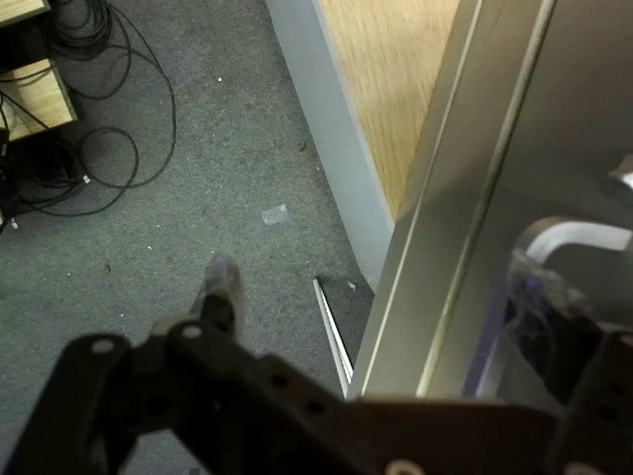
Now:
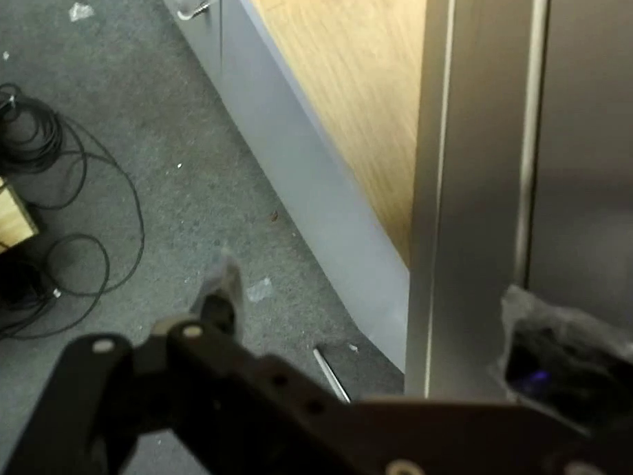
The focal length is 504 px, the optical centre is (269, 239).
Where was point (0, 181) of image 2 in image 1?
[47, 62]
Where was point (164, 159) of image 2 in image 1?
[205, 70]
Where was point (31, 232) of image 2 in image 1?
[70, 117]
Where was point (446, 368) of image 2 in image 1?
[399, 308]
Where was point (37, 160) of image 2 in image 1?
[85, 48]
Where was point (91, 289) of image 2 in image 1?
[118, 182]
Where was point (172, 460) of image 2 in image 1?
hidden
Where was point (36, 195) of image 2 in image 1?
[79, 82]
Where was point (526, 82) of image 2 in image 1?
[513, 80]
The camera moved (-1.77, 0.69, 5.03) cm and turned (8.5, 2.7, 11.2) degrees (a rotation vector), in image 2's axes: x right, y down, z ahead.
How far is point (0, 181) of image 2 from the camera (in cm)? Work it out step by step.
Same point in image 1: (47, 62)
Lens distortion: small
With the camera's turn undone = (47, 62) rotated by (-8.5, -2.7, -11.2) degrees = (3, 186)
Disparity in y = 186 - 181 = 5 px, too small to triangulate
Estimated depth ≈ 112.1 cm
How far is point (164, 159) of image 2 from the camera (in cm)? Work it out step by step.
Same point in image 1: (205, 70)
Lens distortion: small
With the camera's turn undone = (205, 70) rotated by (-8.5, -2.7, -11.2) degrees = (160, 166)
Disparity in y = 166 - 159 = 7 px, too small to triangulate
Estimated depth ≈ 122.3 cm
